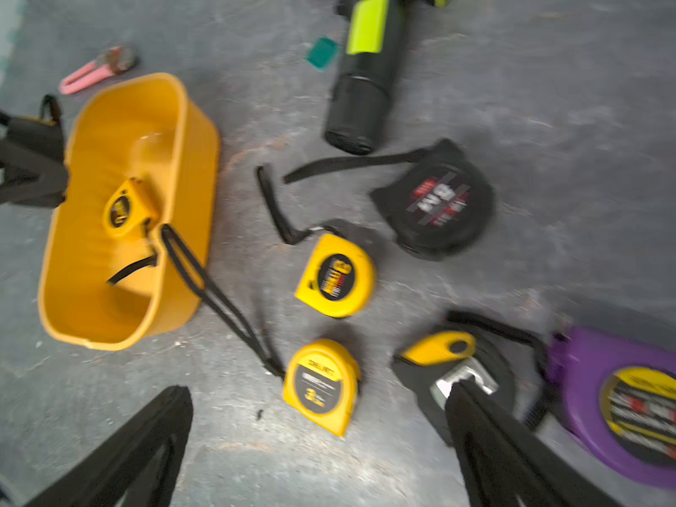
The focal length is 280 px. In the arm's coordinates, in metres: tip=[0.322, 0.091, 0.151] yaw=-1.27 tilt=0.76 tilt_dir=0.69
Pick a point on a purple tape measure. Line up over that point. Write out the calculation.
Purple tape measure: pixel (644, 398)
Spot straight below the gripper: (381, 356)
Error right in the image ≈ 0.139 m
Error up in the image ≈ -0.010 m
Image right, in the arm's axes = (cos(yaw), sin(yaw)) = (cos(-1.27), sin(-1.27)) = (0.296, -0.955)
Image up, in the arm's axes = (-sin(yaw), cos(yaw)) = (0.955, 0.296)
Move = error right * image right + error up * image up = 0.139 * (0.296, -0.955) + (-0.010) * (0.955, 0.296) = (0.032, -0.136) m
Target = tip + move = (0.322, 0.091) + (0.032, -0.136) = (0.354, -0.045) m
Distance to move = sqrt(0.032^2 + (-0.136)^2) = 0.140 m
Lined up before the move (within 0.02 m)? 0.140 >= 0.02, so no
